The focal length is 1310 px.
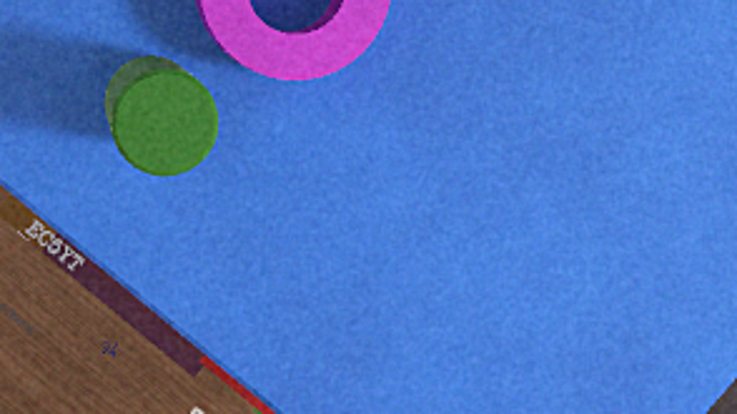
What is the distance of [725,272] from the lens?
0.48 meters

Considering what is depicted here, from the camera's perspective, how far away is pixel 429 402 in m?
0.46

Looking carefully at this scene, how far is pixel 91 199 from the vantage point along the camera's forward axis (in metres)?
0.42

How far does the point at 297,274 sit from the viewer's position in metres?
0.44

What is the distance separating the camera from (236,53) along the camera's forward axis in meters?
0.41

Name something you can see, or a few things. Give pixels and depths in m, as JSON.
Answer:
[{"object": "cylinder", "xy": [161, 116], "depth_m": 0.359}]
